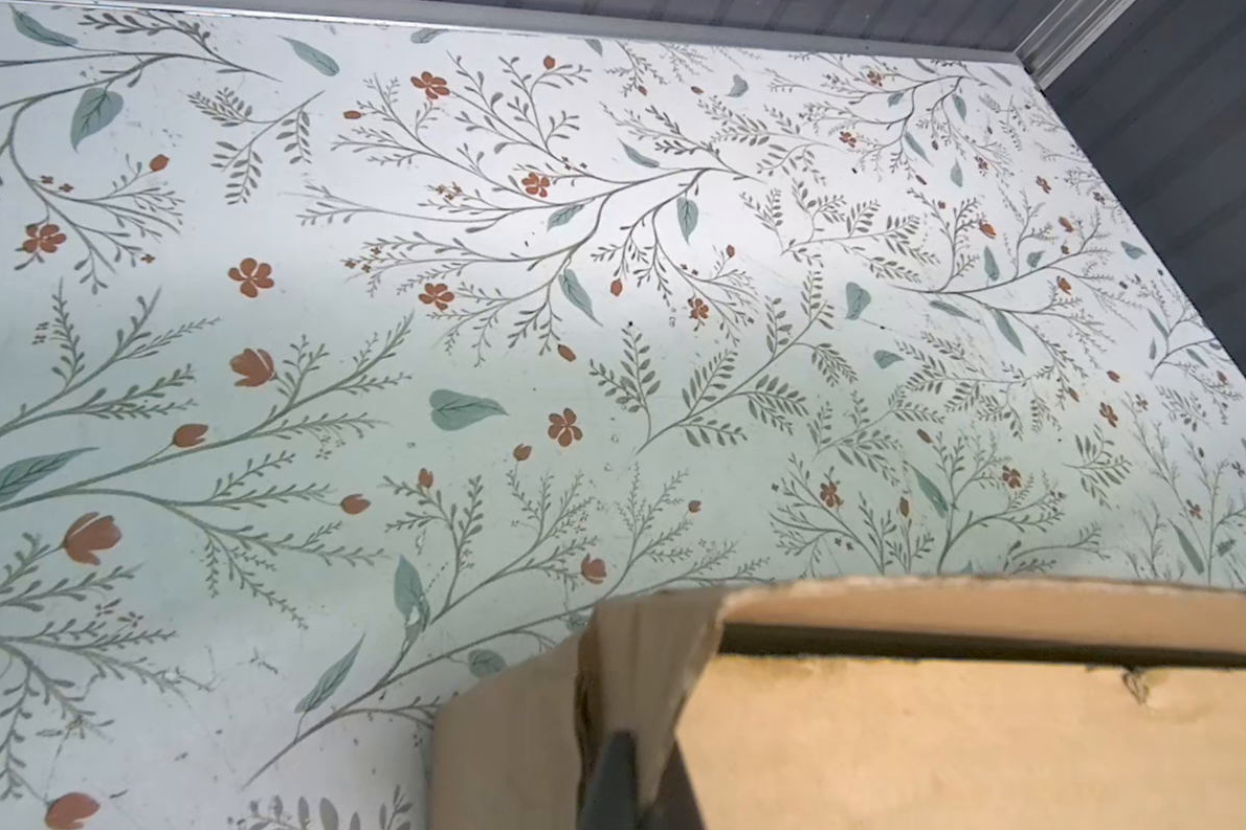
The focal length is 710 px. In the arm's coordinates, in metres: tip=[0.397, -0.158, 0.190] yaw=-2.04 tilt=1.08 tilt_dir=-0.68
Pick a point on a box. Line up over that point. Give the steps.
Box: pixel (1023, 781)
Where the gripper would land: (465, 823)
Offset right in the image ≈ 0.079 m
Offset up in the image ≈ 0.002 m
Image right, in the arm's axes = (cos(yaw), sin(yaw)) = (cos(-2.04), sin(-2.04)) = (-0.452, -0.892)
Image up, in the arm's axes = (-sin(yaw), cos(yaw)) = (0.892, -0.452)
Move = offset right × image right + offset up × image up = 0.079 × (-0.452, -0.892) + 0.002 × (0.892, -0.452) = (-0.034, -0.071) m
Target = tip + move = (0.397, -0.158) + (-0.034, -0.071) = (0.363, -0.229) m
Distance to move = √((-0.034)² + (-0.071)²) = 0.079 m
Lined up already (within 0.02 m)? 0.079 ≥ 0.02, so no
